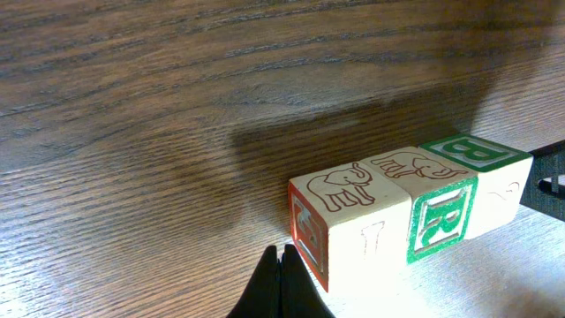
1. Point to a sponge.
No sponge visible
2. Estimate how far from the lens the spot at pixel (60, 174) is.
About 78 mm
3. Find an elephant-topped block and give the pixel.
(354, 220)
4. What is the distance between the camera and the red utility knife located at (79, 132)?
Can't see any red utility knife
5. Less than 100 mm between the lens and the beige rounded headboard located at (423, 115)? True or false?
No beige rounded headboard in view
